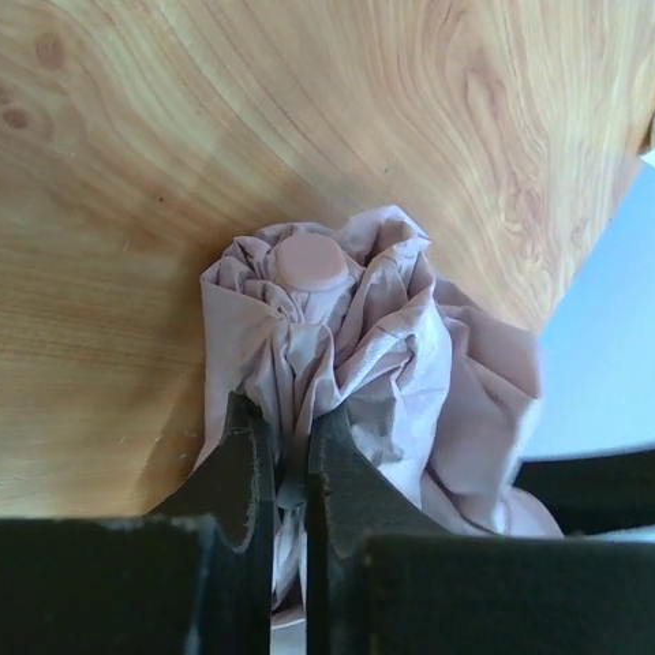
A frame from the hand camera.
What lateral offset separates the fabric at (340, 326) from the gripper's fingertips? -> Right: 1.1 centimeters
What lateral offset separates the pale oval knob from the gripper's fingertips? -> Right: 0.5 centimeters
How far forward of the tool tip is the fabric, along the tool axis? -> ~0.8 centimeters
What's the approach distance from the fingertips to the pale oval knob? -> ~1.8 centimeters
